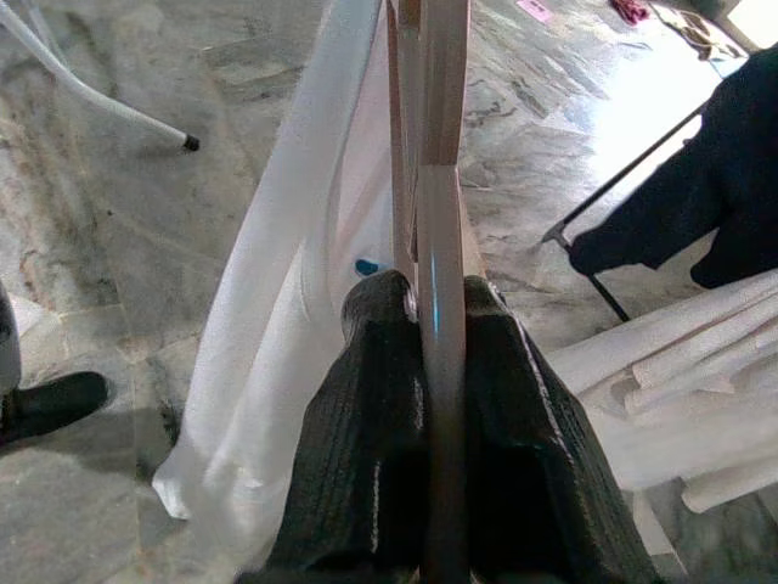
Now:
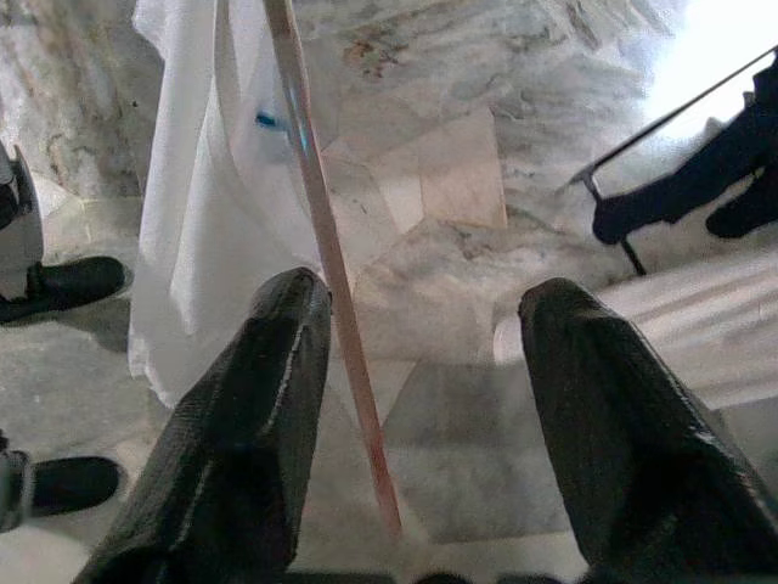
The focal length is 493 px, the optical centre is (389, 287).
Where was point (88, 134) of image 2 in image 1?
[63, 247]
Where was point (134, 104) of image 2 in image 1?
[109, 212]
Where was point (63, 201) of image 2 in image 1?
[39, 317]
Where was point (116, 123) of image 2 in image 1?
[91, 233]
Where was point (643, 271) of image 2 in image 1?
[626, 318]
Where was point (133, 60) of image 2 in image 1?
[106, 171]
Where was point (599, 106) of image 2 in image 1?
[557, 167]
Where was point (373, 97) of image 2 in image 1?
hidden
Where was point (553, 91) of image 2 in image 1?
[512, 158]
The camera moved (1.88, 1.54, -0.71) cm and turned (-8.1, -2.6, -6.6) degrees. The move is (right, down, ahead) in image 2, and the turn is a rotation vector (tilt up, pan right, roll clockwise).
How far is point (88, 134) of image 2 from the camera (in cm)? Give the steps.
Same point in image 1: (63, 247)
Lens distortion: small
Without the rotation = (63, 247) rotated by (8.1, 2.6, 6.6) degrees = (97, 142)
Parallax in x = 97 - 88 = 9 px, too small to triangulate
Depth ≈ 82.4 cm
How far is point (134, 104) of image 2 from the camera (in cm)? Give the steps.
Same point in image 1: (109, 212)
Lens distortion: small
Without the rotation = (109, 212) rotated by (8.1, 2.6, 6.6) degrees = (143, 110)
Parallax in x = 143 - 134 = 9 px, too small to triangulate
Depth ≈ 87.1 cm
